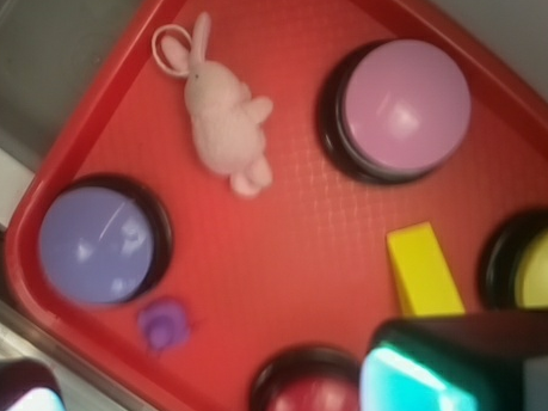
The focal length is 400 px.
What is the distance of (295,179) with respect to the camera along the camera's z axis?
0.879ft

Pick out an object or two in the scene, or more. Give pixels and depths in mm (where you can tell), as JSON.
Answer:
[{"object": "pink button", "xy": [405, 108]}, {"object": "small fluffy pale-pink plush bunny", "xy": [223, 117], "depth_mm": 238}, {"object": "grey sink basin", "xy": [6, 32]}]

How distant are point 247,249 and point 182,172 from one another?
0.067 meters

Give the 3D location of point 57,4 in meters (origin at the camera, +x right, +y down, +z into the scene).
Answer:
(-0.147, -0.141, 0.258)

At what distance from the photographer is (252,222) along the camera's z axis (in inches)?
10.45

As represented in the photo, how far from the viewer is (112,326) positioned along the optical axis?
253mm

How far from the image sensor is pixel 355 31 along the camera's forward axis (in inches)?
10.64

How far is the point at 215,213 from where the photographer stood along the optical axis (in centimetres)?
26.2

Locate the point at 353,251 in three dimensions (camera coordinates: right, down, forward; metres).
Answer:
(0.054, 0.031, 0.273)

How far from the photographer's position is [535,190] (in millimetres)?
285

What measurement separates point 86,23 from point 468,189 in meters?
0.283

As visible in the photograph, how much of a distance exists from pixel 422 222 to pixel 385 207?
1.09 inches

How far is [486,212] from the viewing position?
283 mm

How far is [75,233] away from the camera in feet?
0.722

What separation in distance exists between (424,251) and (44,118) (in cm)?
27.0
